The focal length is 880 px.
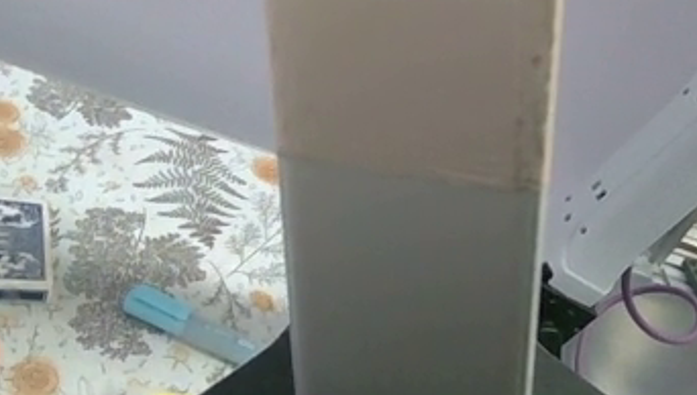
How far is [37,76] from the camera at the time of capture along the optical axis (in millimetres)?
819

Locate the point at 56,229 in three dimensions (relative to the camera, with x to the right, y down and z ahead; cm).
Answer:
(-21.8, 2.3, 68.1)

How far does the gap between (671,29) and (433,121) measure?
0.873 m

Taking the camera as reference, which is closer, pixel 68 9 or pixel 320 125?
pixel 320 125

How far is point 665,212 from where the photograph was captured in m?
0.569

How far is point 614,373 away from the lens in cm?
80.4

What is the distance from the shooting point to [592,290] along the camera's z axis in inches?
23.60

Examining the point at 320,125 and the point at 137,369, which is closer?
the point at 320,125

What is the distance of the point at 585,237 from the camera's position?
586mm

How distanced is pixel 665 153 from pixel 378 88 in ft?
1.735

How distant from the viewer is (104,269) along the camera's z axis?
0.667m

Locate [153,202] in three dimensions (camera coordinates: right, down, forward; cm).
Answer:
(-16.0, 0.4, 74.7)

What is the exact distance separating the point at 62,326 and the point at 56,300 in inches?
0.95

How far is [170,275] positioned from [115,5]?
1.025ft

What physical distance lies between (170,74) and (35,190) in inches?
9.42

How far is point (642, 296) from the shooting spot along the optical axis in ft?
3.037

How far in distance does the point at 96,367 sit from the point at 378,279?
563mm

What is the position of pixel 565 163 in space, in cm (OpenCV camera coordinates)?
(24.2, -3.7, 95.6)

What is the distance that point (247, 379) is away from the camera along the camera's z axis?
89mm

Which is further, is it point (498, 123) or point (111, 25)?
point (111, 25)

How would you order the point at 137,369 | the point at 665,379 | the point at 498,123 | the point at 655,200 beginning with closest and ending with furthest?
the point at 498,123 < the point at 655,200 < the point at 137,369 < the point at 665,379

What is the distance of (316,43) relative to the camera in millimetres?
63

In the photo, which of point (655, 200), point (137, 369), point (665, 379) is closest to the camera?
point (655, 200)
